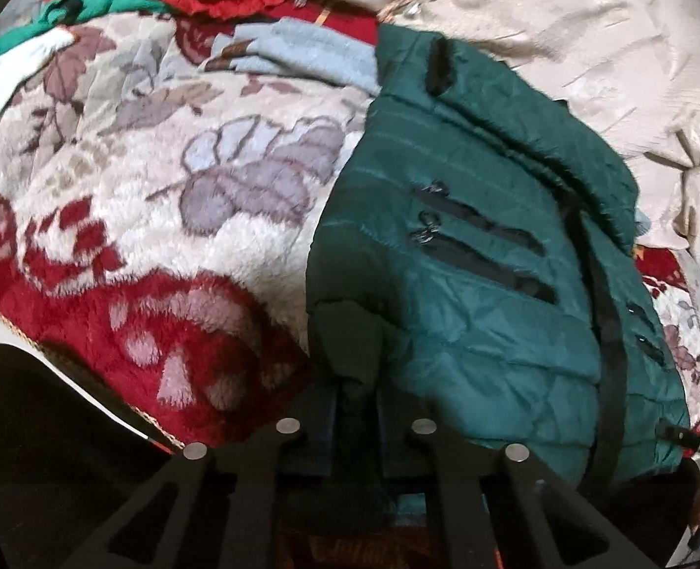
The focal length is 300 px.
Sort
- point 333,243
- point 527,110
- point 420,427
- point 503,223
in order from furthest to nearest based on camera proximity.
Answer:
point 527,110 → point 503,223 → point 333,243 → point 420,427

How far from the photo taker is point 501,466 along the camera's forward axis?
59 mm

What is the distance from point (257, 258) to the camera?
150mm

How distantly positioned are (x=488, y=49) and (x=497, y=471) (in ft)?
1.767

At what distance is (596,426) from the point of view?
132 mm

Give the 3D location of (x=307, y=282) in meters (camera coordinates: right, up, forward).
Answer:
(-0.019, 0.001, 0.135)

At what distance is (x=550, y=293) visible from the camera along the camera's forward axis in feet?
0.553

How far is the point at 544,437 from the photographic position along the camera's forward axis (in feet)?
0.415

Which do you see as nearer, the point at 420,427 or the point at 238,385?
the point at 420,427

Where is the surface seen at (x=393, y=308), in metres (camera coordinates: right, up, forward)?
(0.020, -0.011, 0.139)

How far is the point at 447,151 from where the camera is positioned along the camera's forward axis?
0.218 m

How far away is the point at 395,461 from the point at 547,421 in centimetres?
12.1

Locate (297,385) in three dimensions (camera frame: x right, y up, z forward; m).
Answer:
(-0.025, -0.048, 0.136)

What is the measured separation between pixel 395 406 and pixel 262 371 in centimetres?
7.4

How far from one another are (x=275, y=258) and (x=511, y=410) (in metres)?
0.145

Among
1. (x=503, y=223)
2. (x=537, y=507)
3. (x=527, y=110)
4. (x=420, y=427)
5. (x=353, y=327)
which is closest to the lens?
(x=537, y=507)

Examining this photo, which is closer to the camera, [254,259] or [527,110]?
[254,259]

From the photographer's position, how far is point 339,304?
0.417 feet

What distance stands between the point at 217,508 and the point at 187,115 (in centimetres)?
26.9

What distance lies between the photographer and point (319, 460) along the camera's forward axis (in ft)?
0.218

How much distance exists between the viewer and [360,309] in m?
0.126

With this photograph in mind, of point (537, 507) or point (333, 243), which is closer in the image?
point (537, 507)

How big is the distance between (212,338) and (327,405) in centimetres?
7.4
